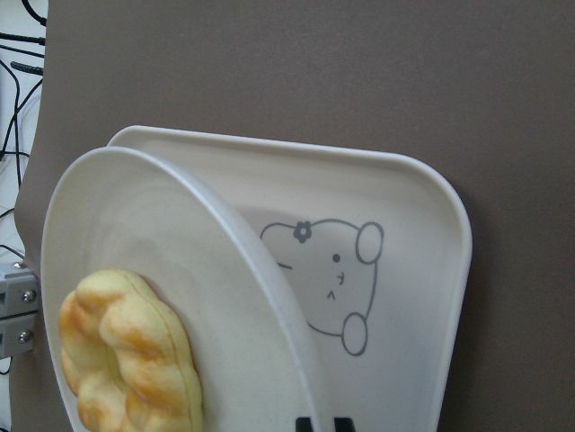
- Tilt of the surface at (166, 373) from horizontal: 64 deg
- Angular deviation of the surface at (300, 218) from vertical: 89 deg
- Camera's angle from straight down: 33 deg
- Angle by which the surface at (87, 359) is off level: 37 deg
